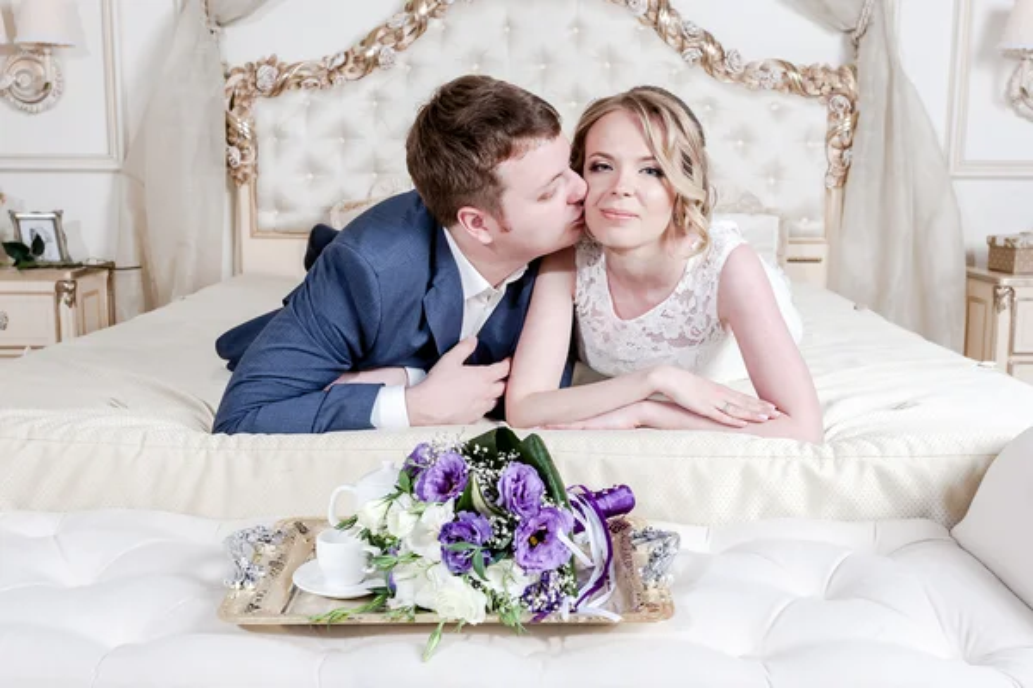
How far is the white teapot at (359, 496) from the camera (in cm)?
139.5
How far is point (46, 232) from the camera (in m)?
4.332
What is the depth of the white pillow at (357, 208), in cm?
414.1
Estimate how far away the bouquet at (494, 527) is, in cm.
129.5
